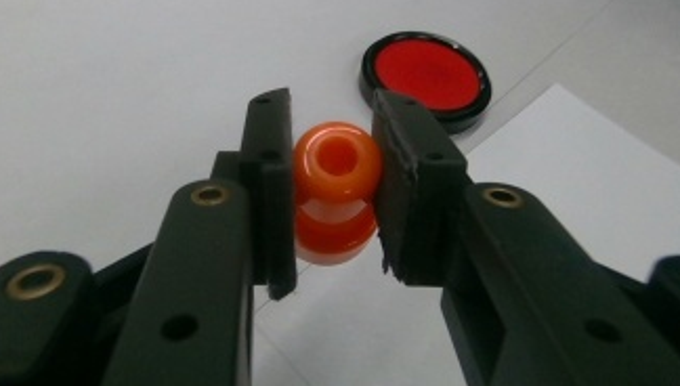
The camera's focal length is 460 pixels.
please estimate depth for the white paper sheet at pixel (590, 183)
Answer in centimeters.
22.9
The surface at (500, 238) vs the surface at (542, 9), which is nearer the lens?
surface at (500, 238)
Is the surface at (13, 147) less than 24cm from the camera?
yes
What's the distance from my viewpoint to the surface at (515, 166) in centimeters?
22.7
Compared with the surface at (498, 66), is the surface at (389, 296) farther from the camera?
no
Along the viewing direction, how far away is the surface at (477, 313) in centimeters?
8.1
